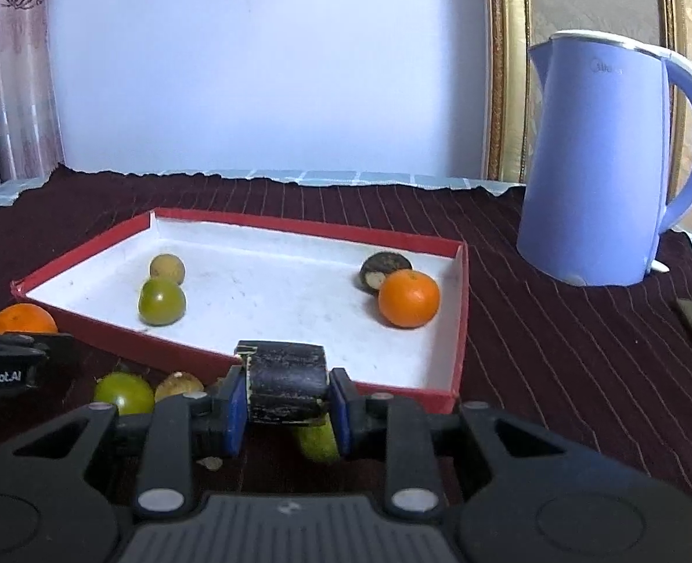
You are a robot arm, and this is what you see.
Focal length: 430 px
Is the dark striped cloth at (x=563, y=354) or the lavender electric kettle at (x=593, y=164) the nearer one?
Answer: dark striped cloth
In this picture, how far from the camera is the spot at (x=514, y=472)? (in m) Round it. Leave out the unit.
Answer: 0.06
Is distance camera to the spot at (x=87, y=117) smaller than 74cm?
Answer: no
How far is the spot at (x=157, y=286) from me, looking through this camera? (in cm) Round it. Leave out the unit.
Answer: 28
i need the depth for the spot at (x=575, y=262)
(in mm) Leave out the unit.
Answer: 360
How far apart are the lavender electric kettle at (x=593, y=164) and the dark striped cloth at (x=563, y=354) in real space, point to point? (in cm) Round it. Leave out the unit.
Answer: 17
